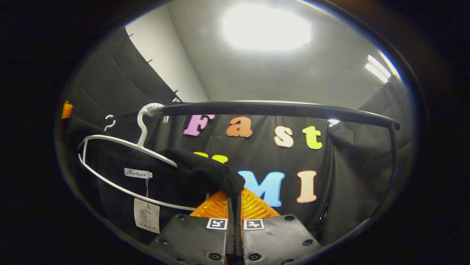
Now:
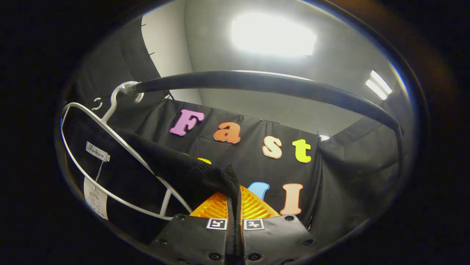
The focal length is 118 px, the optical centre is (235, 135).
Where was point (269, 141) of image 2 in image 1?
[280, 131]
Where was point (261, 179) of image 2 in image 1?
[276, 169]
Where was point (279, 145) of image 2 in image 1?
[290, 134]
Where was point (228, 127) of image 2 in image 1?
[239, 122]
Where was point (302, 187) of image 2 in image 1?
[316, 173]
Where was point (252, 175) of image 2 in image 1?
[267, 166]
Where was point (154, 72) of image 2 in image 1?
[157, 78]
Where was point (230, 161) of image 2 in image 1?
[245, 154]
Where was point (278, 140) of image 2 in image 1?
[288, 129]
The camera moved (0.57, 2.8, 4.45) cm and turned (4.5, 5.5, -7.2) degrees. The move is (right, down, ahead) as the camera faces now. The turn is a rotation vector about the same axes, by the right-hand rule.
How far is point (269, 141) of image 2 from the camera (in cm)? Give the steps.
In image 1: (280, 131)
Lens distortion: small
With the camera's turn undone = (280, 131) rotated by (-4.5, -5.5, 7.2) degrees = (267, 145)
Parallax in y = 145 − 141 = 4 px, too small to triangulate
Depth ≈ 95.2 cm
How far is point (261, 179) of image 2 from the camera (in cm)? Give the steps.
In image 1: (276, 169)
Lens distortion: too large to triangulate
Depth ≈ 73.0 cm
